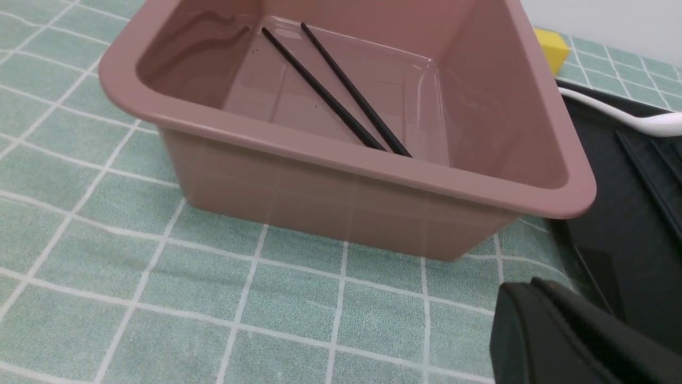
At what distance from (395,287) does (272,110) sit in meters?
0.162

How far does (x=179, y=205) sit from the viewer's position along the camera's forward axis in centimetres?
26.6

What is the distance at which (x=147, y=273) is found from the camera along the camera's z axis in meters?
0.234

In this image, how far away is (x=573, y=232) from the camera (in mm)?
326

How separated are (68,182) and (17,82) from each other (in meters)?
0.096

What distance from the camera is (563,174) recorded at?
22.9 centimetres

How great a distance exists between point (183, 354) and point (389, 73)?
29.9cm

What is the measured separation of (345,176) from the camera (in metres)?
0.210

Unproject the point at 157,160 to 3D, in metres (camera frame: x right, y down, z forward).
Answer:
(-0.110, -0.022, 0.286)

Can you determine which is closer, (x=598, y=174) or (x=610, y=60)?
(x=598, y=174)

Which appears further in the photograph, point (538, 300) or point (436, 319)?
point (436, 319)

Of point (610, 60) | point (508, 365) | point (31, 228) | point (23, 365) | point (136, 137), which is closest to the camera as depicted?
point (508, 365)

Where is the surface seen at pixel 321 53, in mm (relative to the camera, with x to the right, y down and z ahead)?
(-19, -125, 417)

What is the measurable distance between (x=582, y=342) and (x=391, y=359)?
0.506ft

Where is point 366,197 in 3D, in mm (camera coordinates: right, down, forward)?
(11, 0, 224)

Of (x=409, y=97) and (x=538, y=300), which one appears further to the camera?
(x=409, y=97)

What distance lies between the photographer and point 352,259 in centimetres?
27.0

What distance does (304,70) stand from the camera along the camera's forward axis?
38.7cm

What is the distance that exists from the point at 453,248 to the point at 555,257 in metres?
0.099

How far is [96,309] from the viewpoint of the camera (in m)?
0.216

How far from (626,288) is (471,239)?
133 mm

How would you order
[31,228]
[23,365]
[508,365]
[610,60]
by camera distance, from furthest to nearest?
[610,60] → [31,228] → [23,365] → [508,365]

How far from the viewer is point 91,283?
0.224 meters
